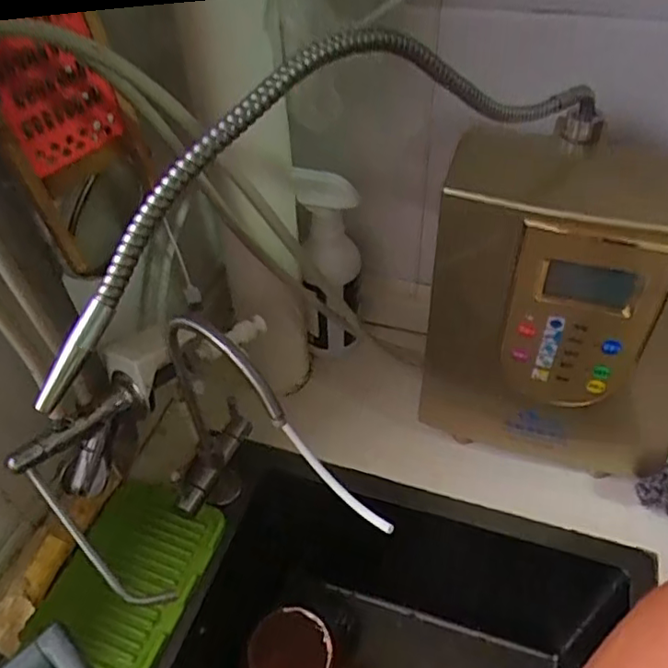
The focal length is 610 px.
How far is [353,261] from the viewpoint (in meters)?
0.65

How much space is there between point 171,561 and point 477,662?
1.240 ft

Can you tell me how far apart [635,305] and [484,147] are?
15.8 centimetres

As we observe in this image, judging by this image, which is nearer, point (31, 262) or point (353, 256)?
point (31, 262)

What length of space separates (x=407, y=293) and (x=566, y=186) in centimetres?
25.1

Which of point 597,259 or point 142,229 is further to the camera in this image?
point 597,259

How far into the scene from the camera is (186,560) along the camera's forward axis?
554mm

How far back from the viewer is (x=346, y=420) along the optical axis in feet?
2.14

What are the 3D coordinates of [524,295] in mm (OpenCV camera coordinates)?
(145, -29, 462)

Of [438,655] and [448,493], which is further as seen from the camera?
[438,655]

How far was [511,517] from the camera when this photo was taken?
58.3 centimetres

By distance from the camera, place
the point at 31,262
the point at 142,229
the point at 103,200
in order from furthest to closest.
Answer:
the point at 103,200
the point at 31,262
the point at 142,229

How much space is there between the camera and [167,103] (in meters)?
0.37

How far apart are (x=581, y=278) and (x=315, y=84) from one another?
24.5 centimetres

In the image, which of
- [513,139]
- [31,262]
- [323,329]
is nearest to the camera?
[31,262]

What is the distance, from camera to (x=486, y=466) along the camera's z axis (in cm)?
62.3

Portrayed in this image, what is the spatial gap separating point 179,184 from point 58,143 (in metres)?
0.20

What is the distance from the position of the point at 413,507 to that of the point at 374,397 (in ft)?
0.42

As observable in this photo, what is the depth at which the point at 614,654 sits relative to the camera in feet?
0.98

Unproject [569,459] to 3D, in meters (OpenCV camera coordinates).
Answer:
(0.235, 0.126, 0.610)

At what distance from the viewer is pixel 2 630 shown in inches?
17.19

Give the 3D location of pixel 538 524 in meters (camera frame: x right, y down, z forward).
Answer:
(0.195, 0.181, 0.579)

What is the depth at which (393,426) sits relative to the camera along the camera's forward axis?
0.65 metres
